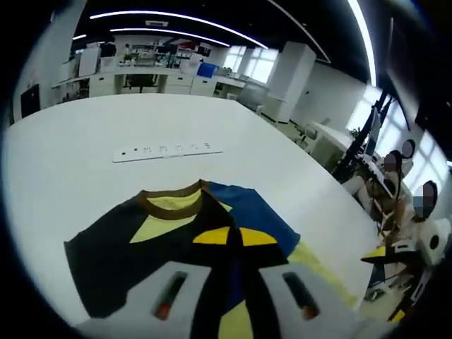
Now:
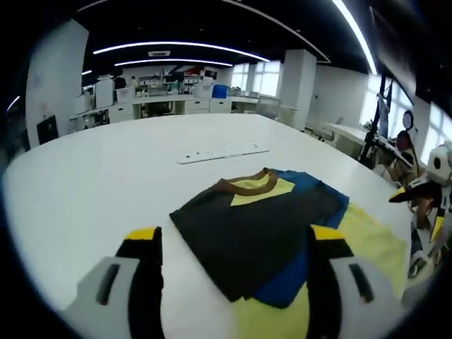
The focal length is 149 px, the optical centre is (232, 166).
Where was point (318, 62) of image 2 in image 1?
[317, 60]
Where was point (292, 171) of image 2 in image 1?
[236, 187]
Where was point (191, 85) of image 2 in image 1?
[183, 58]
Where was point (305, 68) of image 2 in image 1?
[302, 62]
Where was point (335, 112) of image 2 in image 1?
[323, 112]
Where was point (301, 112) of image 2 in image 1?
[287, 104]
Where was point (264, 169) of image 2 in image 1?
[199, 181]
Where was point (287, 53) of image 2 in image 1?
[287, 44]
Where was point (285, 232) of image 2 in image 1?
hidden
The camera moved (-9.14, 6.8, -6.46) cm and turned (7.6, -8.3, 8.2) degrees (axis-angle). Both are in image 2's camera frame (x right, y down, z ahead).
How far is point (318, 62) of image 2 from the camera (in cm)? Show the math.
Same point in image 1: (317, 60)
Lens distortion: too large to triangulate
Depth: about 334.5 cm
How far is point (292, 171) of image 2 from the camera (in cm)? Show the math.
Same point in image 1: (236, 187)
Lens distortion: small
Corrected for the turn = (236, 187) rotated by (-7.6, 8.3, -8.2) degrees = (263, 206)
Disparity in y = 206 - 171 = 35 px
Pixels from centre = 206 - 166 = 40 px
Depth = (focal length * move down - pixels from centre * move ahead) / disparity = (149 * 6.8 - 40 * (-6.46)) / 35 = (1013.2 - (-258.4)) / 35 = 1271.6 / 35 = 36.3 cm
